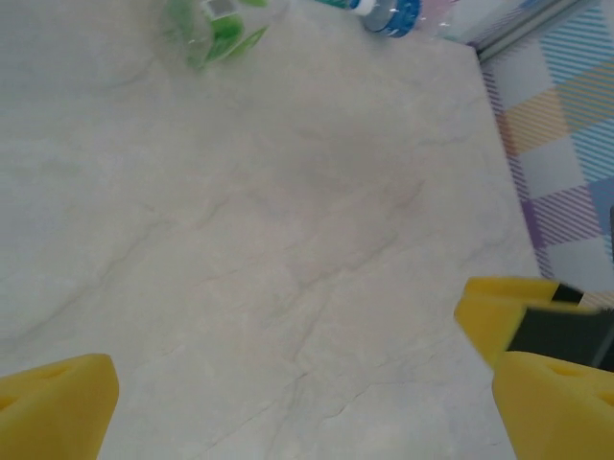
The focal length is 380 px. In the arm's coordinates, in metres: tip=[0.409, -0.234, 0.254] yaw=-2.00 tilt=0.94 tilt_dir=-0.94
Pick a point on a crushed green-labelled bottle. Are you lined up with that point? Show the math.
Crushed green-labelled bottle: at (213, 29)
Where the gripper would land, going straight down: (132, 365)
Offset right in the image: about 0.017 m
Offset up in the image: about 0.263 m
Image right, in the arm's axes = (cos(yaw), sin(yaw)) = (cos(-2.00), sin(-2.00)) = (-0.416, -0.909)
Image up, in the arm's axes = (-sin(yaw), cos(yaw)) = (0.909, -0.416)
Move = offset right * image right + offset up * image up = 0.017 * (-0.416, -0.909) + 0.263 * (0.909, -0.416) = (0.232, -0.125) m
New position = tip + move = (0.409, -0.234) + (0.232, -0.125) = (0.641, -0.359) m
Distance to move = sqrt(0.232^2 + (-0.125)^2) = 0.264 m
Lined up (within 0.02 m)? 0.264 >= 0.02, so no
